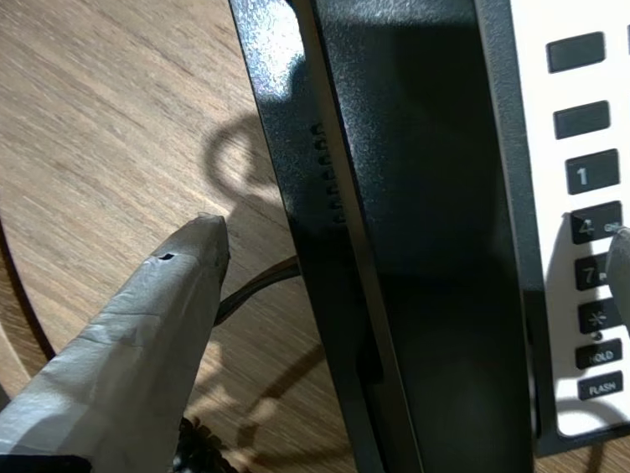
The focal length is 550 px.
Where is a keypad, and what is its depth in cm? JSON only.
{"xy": [595, 168], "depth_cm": 15.3}
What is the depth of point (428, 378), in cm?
13.9
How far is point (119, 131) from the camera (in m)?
0.181
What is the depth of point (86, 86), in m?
0.176
